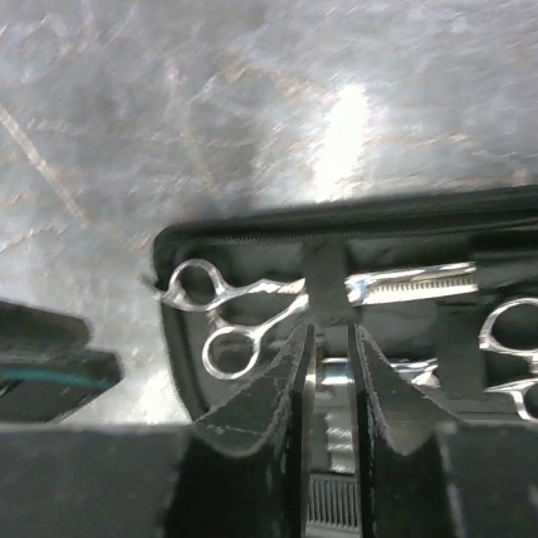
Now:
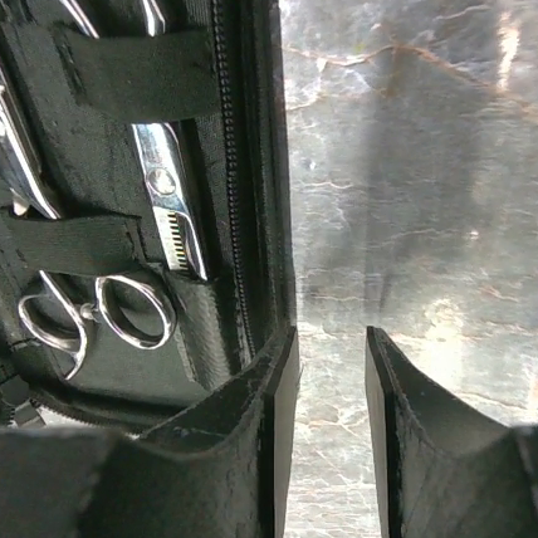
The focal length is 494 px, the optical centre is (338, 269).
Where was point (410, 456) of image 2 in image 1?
on the gripper
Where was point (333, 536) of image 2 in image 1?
out of view
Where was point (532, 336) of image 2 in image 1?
out of view
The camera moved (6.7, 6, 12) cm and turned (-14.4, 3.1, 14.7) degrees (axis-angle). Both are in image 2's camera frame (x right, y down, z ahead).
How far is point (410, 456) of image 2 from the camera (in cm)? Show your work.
In image 1: it moves with the camera, so can't triangulate
Estimated depth ≈ 6.6 cm
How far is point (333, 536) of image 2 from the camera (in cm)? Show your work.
In image 1: out of view, so can't triangulate
Estimated depth ≈ 25.1 cm
